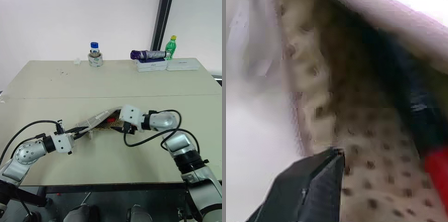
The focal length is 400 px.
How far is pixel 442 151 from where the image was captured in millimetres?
145

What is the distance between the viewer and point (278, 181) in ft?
0.258

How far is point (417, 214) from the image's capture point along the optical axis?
0.132m

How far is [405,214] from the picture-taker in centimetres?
13.1

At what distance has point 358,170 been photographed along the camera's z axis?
13.9 cm

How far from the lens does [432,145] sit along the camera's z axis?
0.484ft

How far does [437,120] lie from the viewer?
0.152 metres

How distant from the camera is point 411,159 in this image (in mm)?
152

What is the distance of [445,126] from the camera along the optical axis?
0.495 feet
